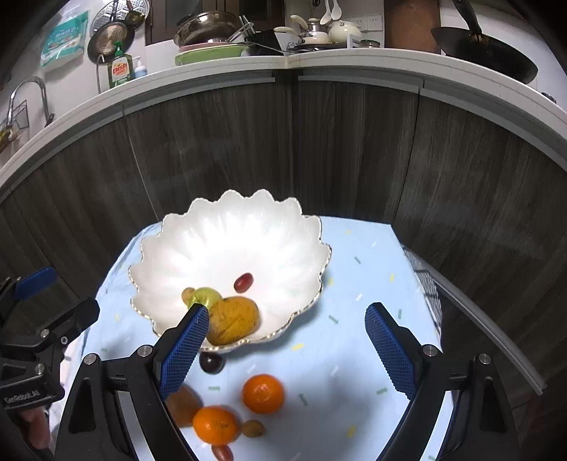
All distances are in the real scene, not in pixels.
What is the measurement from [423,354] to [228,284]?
286 millimetres

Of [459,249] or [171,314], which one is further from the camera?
[459,249]

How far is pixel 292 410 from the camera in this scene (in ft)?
0.607

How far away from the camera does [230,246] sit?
37.1 centimetres

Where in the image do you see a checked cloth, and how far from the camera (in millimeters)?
(426, 287), 290 millimeters

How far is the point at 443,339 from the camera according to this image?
387mm

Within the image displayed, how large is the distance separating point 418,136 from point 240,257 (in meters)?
0.371

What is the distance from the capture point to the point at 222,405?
0.188 meters

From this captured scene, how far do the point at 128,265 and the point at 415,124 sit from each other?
1.909 ft

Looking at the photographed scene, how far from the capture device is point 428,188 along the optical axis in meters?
0.319

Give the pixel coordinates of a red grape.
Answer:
(223, 452)

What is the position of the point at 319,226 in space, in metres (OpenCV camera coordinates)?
(0.045, -0.025, 0.302)

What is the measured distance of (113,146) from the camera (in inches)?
13.50

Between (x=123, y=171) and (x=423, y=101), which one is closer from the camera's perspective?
(x=423, y=101)

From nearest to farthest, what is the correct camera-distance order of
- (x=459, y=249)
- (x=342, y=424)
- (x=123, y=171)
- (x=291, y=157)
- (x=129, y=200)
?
1. (x=342, y=424)
2. (x=459, y=249)
3. (x=123, y=171)
4. (x=129, y=200)
5. (x=291, y=157)

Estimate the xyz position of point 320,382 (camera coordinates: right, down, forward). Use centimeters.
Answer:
(3.7, 15.4, 20.8)

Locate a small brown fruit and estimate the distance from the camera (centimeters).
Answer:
(253, 428), 15.7 centimeters

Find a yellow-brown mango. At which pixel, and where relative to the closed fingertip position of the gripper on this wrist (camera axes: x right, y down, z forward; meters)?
(234, 320), offset (-0.056, 0.043, 0.084)

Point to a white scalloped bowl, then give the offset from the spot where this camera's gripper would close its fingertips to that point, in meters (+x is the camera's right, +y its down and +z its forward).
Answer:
(198, 244), offset (-0.156, -0.036, 0.232)

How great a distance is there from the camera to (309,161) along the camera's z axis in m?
0.588

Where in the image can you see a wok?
[485, 45]

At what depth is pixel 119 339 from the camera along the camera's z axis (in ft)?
0.760

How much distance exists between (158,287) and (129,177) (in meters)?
0.321
